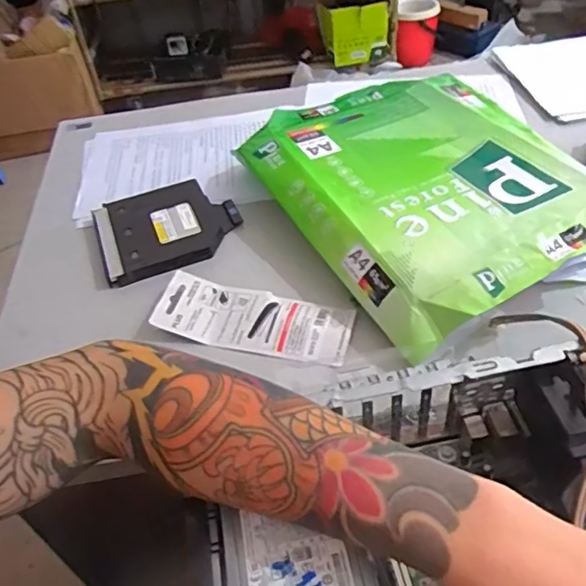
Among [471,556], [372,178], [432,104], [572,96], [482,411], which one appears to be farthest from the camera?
[572,96]

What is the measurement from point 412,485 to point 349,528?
36mm

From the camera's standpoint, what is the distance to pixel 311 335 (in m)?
0.521

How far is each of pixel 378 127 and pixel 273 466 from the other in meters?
0.489

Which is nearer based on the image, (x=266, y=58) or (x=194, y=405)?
(x=194, y=405)

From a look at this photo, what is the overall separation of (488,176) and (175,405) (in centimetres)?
41.2

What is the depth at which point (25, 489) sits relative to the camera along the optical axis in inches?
11.86

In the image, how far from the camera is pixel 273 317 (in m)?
0.539

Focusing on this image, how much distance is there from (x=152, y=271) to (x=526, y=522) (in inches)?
17.92

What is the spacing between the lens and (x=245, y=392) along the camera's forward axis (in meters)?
0.312

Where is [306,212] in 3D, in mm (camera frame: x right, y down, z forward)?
(14, -82, 586)

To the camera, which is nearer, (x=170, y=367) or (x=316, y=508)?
(x=316, y=508)

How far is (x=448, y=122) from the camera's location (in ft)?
2.142

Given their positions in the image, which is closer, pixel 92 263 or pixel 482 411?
pixel 482 411

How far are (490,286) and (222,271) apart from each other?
0.289m

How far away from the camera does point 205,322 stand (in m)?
0.550

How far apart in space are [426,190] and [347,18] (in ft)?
7.057

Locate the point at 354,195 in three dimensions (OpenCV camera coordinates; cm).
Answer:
(6.1, -9.6, 56.6)

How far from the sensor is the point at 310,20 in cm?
257.3

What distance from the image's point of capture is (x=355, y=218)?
0.542 meters

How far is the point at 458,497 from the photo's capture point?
270 millimetres

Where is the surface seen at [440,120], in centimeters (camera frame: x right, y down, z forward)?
(16.9, -19.8, 65.9)

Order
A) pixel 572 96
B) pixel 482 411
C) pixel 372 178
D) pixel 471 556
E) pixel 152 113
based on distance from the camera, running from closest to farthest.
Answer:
pixel 471 556 → pixel 482 411 → pixel 372 178 → pixel 572 96 → pixel 152 113
